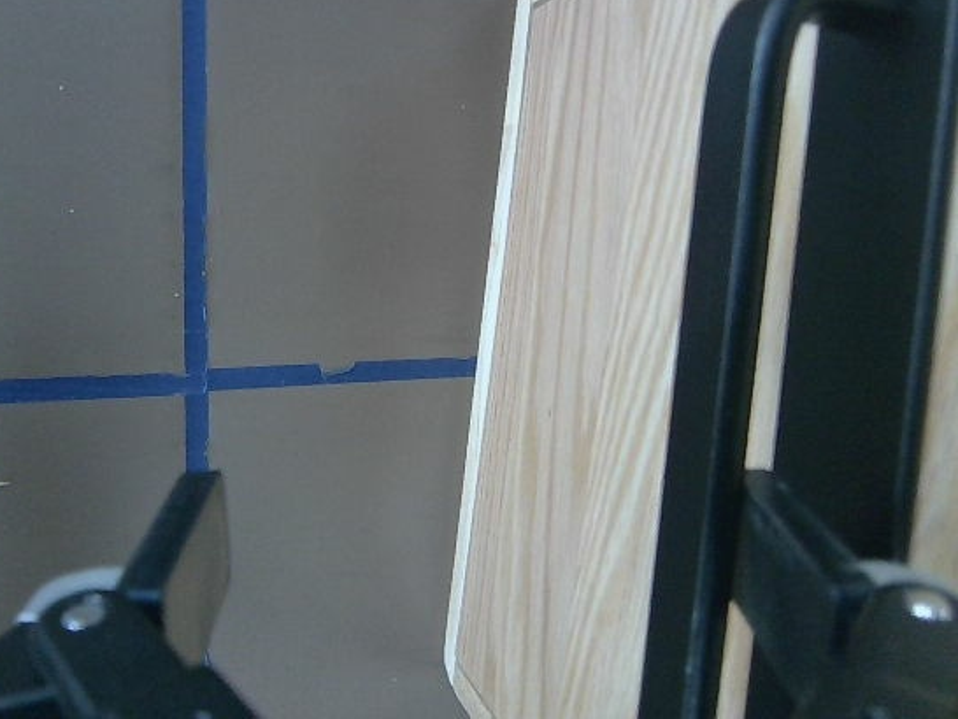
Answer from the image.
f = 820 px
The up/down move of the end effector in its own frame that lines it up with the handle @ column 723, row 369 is 3.2 cm up.
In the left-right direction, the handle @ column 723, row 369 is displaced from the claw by 3.9 cm to the right.
